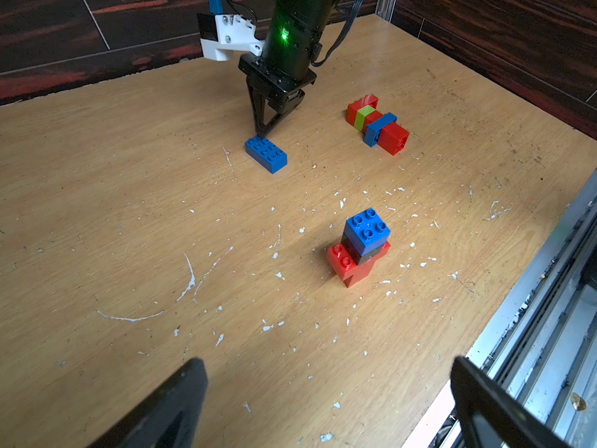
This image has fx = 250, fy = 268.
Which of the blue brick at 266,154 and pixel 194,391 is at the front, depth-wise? Pixel 194,391
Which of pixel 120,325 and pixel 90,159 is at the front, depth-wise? Pixel 120,325
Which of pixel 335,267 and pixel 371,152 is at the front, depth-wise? Pixel 335,267
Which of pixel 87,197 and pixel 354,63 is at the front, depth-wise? Pixel 87,197
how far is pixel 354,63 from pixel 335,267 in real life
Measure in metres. Approximately 0.527 m
